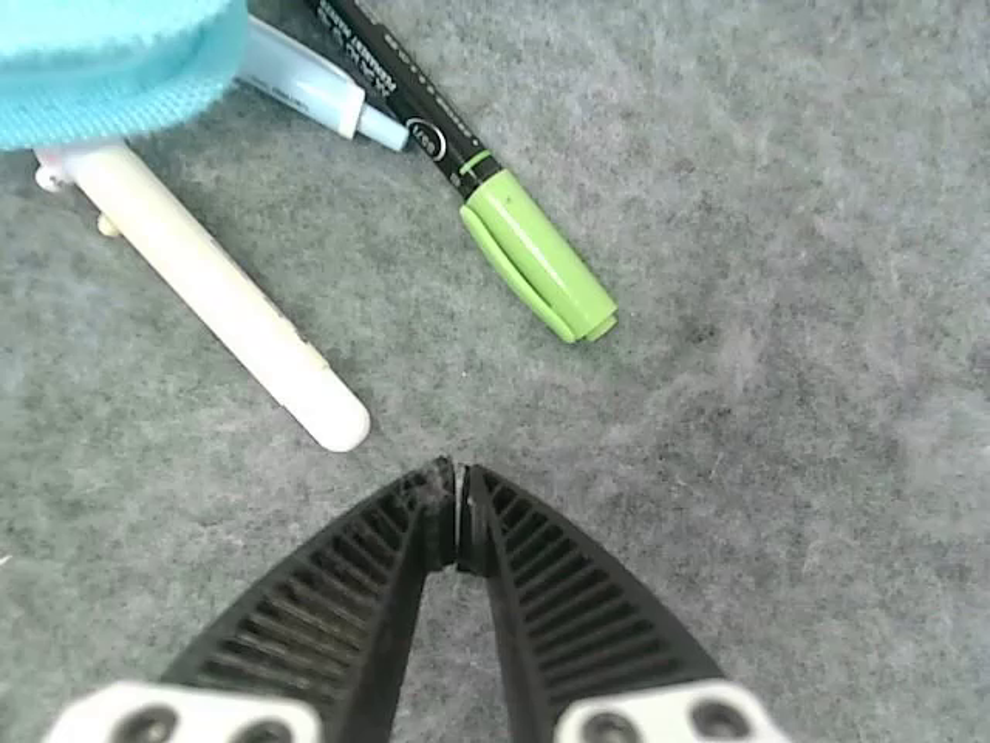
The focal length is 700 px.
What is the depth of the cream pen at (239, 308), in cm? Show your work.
Real size ≈ 7.9 cm
Endpoints: (64, 147), (369, 429)
Size in the image = sqrt((369 - 64)^2 + (429 - 147)^2) = 415 px
Depth = focal length * real size / size in the image = 700 * 7.9 / 415 = 13.3 cm
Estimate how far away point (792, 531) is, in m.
0.16
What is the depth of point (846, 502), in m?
0.16
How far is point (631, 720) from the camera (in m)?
0.07
